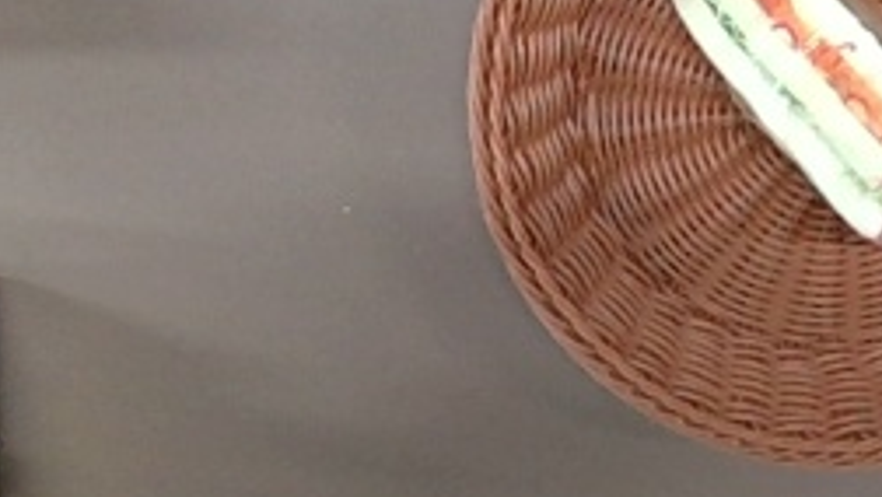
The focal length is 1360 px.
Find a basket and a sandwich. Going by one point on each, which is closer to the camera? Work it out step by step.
Basket: pixel (638, 222), depth ≈ 58.7 cm
Sandwich: pixel (824, 85), depth ≈ 47.9 cm
Compare the depths: 47.9 < 58.7
Answer: sandwich
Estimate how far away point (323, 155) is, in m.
0.604
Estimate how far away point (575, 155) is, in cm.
57.6
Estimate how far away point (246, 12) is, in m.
0.588
